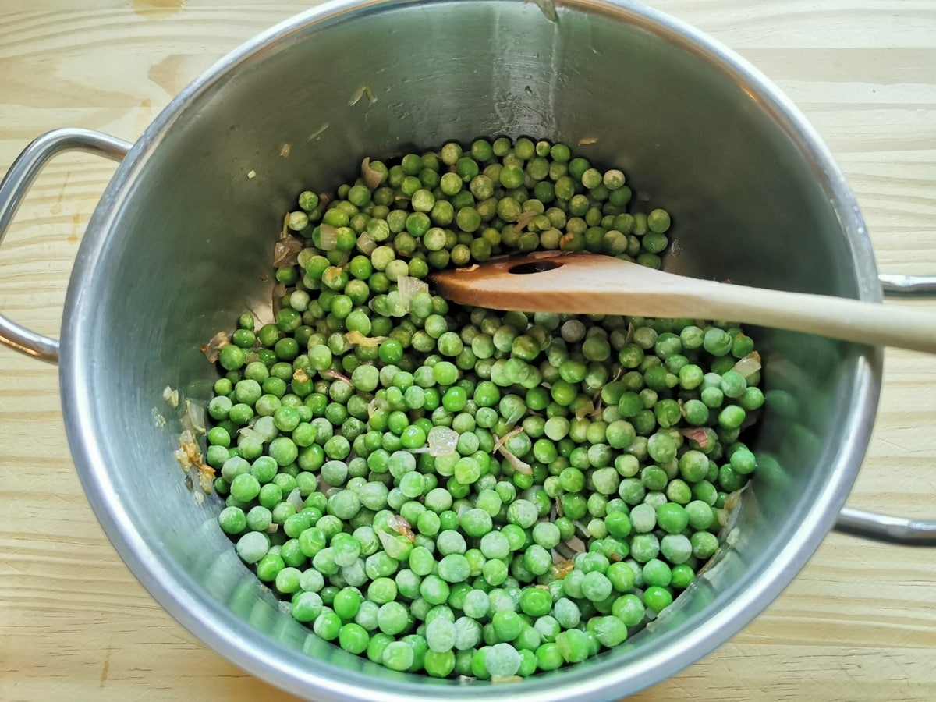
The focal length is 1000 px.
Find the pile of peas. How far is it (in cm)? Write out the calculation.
Pixel: (476, 426)
Endpoints: (288, 216), (655, 613)
Apparent size = sqrt((655 - 288)^2 + (613 - 216)^2) = 541 px
Physical size: about 16.5 cm
Distance from the camera = focal length * physical size / apparent size = 1000 * 16.5 / 541 = 30.5 cm
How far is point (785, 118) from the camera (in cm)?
25.7
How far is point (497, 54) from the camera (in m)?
0.298
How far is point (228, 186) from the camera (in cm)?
29.5
